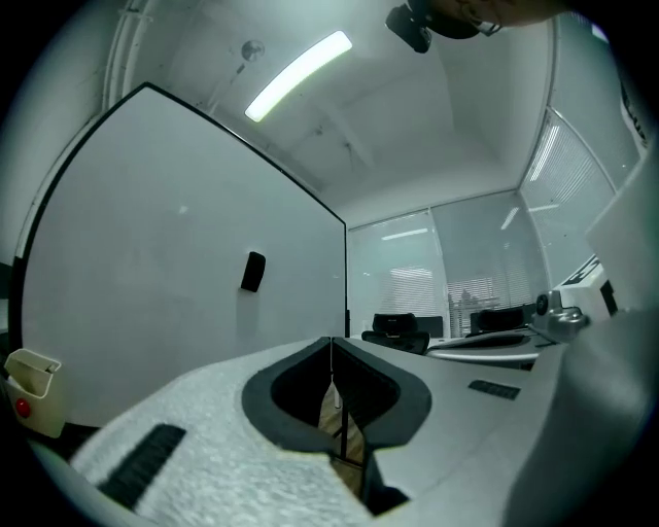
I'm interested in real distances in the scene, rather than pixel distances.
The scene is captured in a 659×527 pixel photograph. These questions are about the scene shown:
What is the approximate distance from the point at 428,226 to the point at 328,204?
5.936ft

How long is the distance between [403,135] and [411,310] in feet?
8.54

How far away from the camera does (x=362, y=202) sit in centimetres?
242.8

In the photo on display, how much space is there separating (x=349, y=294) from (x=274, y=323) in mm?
1835

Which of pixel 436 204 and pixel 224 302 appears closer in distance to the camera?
pixel 224 302

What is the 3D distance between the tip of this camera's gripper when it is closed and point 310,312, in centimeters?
53.8

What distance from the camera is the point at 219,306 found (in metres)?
0.34

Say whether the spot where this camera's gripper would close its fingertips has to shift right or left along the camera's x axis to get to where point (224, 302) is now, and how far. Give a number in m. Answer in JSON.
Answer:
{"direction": "left", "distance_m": 0.276}

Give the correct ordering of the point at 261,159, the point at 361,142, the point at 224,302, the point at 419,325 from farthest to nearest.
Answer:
the point at 361,142
the point at 419,325
the point at 261,159
the point at 224,302

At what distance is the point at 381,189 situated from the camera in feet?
7.43

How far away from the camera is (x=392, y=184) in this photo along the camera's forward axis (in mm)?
2165

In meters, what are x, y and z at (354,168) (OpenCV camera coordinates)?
(0.470, -1.778, 2.637)

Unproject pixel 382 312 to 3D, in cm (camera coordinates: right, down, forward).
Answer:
(67.5, 63.6, 187.9)

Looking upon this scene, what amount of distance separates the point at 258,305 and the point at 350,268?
1.95 meters

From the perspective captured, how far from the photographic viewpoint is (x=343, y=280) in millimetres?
892

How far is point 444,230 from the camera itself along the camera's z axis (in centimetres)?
163.1

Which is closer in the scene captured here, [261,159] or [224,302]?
[224,302]

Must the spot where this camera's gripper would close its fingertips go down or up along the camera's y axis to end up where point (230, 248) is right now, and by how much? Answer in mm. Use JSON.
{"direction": "up", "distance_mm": 92}

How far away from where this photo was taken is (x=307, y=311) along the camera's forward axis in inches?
23.78

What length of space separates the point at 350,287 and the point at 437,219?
4.880 feet

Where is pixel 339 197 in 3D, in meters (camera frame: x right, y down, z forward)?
(0.178, -1.218, 2.741)

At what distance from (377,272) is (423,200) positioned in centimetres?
119.3

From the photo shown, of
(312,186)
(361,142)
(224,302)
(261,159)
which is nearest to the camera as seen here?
(224,302)

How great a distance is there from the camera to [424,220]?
179.8 cm

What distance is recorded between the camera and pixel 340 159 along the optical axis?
2453 millimetres

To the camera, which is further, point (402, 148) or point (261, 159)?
point (402, 148)

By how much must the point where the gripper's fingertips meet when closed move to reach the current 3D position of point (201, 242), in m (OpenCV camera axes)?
(-0.323, -0.104, 0.207)
